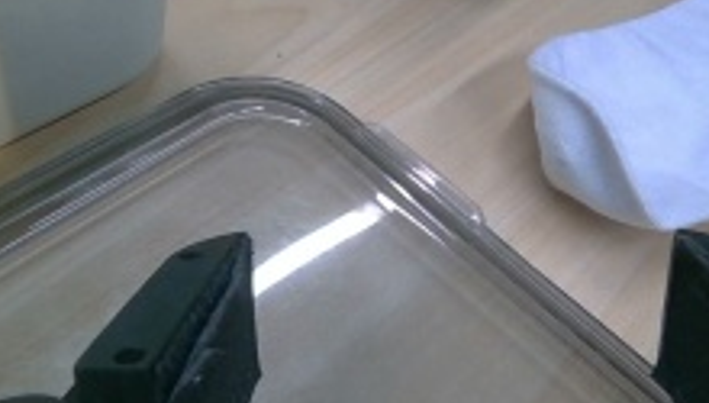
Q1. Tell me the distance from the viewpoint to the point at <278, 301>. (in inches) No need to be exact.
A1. Its depth is about 6 in.

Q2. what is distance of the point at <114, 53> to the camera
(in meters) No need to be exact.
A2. Depth: 0.18 m.

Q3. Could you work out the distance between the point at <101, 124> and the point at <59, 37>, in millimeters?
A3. Just about 30 mm.

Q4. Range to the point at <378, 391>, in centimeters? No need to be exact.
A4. I'd say 15 cm.

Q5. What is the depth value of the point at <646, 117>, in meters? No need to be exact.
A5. The depth is 0.23 m.

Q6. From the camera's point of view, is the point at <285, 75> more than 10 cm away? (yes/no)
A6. yes

